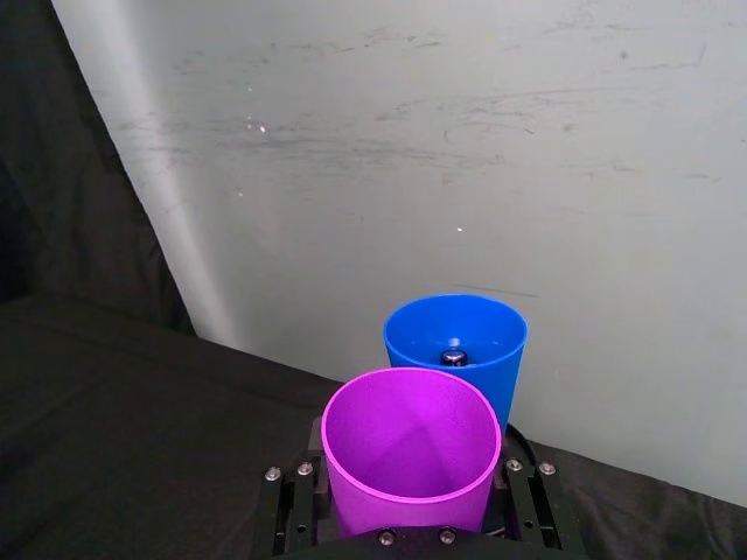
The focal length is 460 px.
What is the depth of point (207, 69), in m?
0.716
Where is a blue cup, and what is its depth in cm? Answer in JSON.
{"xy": [479, 327], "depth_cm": 24.2}
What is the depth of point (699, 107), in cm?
44.4
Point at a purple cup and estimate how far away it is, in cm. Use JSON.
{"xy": [411, 434], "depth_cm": 15.0}
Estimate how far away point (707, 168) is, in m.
0.464
